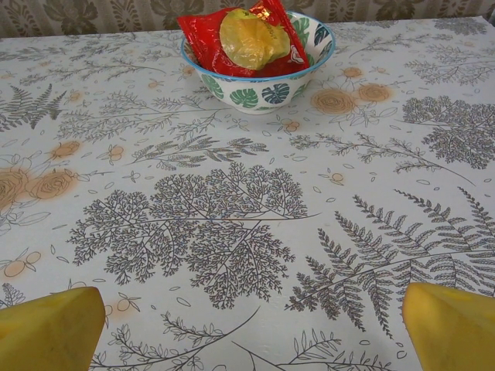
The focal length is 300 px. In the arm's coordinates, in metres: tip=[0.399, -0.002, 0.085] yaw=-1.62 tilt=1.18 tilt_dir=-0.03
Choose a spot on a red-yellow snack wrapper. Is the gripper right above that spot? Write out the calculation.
Red-yellow snack wrapper: pixel (244, 39)
Going straight down, the gripper lands at: (260, 356)
Gap right in the picture ≈ -0.003 m
Gap up in the picture ≈ 0.217 m
Picture right, in the arm's axes = (cos(yaw), sin(yaw)) = (cos(-1.62), sin(-1.62)) = (-0.049, -0.999)
Picture up, in the arm's axes = (-sin(yaw), cos(yaw)) = (0.999, -0.049)
Move = gap right · picture right + gap up · picture up = -0.003 · (-0.049, -0.999) + 0.217 · (0.999, -0.049) = (0.217, -0.008) m
New position = tip + move = (0.399, -0.002) + (0.217, -0.008) = (0.616, -0.010) m
Length of the move = √(0.217² + (-0.008)²) = 0.217 m
Lined up (within 0.02 m)? 0.217 ≥ 0.02, so no
